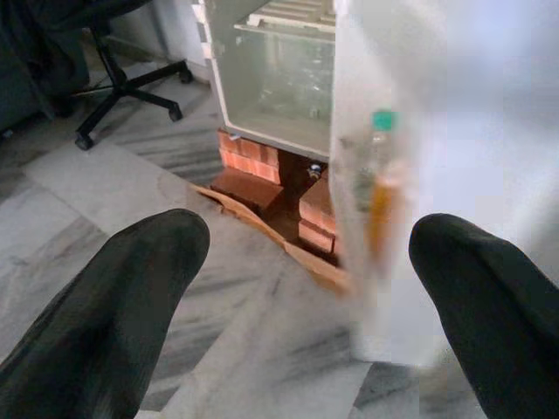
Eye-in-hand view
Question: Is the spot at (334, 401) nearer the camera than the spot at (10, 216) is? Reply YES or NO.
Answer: YES

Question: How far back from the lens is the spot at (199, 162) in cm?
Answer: 111.7 centimeters

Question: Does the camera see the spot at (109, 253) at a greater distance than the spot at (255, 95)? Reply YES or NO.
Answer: NO

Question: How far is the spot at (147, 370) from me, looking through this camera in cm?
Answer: 7.3 centimeters

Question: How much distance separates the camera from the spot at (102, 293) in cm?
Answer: 6.1 centimeters

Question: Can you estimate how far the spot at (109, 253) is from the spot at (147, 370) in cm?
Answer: 2.6 centimeters

